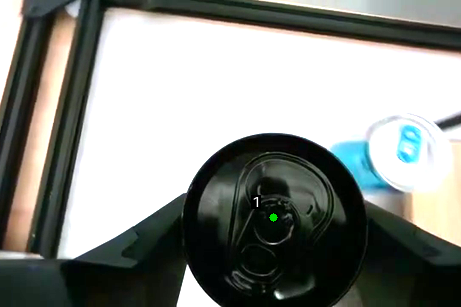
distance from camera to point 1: 8.3 centimetres.
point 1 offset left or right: Right by 0.2 centimetres.
